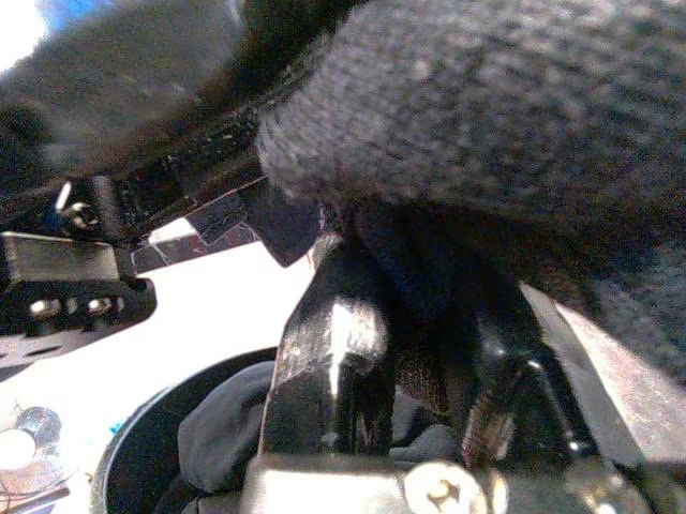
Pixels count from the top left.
dist the surface at (406,177) to the surface at (673,384), in inches? Format: JSON

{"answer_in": 2.0}

Can you tell how far the surface at (587,376) is from the camera, in inches? Format: JSON

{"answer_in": 2.4}

Checking: how far is the surface at (673,384) from my camera right now, in inches? Format: JSON

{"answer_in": 2.5}

If I'm looking through this camera, how far away is the surface at (483,390), in inches? Format: JSON

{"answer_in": 2.4}

